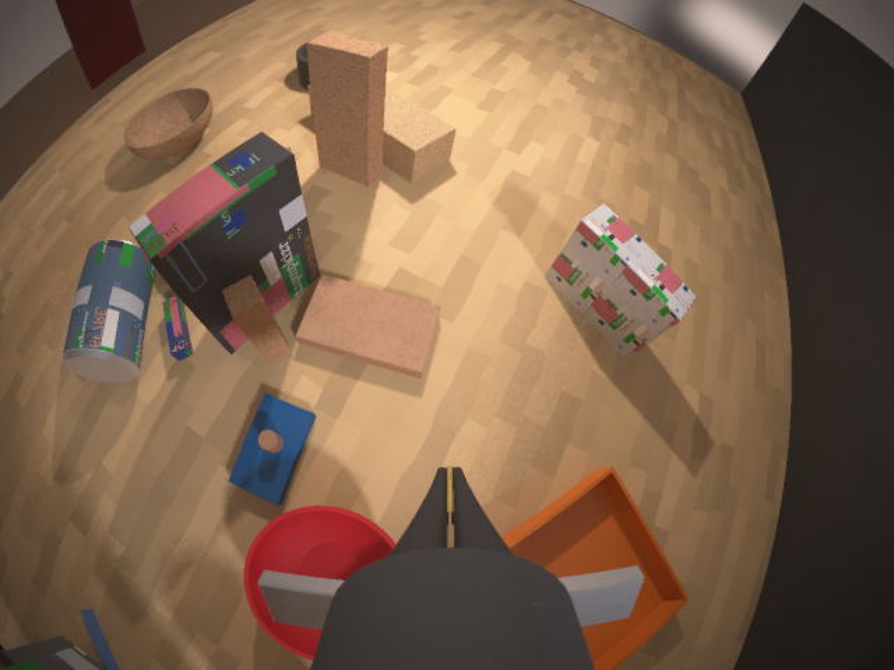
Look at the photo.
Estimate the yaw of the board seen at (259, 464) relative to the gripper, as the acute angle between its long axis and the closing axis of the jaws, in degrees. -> about 72°
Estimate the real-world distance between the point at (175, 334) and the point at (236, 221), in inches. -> about 5.6 inches
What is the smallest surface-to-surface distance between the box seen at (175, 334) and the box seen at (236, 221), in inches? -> about 0.8 inches
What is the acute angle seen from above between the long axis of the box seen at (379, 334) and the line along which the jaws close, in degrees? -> about 14°
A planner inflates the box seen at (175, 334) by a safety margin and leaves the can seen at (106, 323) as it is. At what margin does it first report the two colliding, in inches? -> about 0.5 inches
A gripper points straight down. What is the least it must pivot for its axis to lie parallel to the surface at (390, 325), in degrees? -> about 90°
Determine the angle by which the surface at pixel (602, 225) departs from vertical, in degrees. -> about 90°
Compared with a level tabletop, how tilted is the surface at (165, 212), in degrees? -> about 0°
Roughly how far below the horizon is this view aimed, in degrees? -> about 65°
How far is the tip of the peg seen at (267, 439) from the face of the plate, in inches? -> about 0.7 inches
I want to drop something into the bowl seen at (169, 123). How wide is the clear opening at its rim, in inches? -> about 4.7 inches
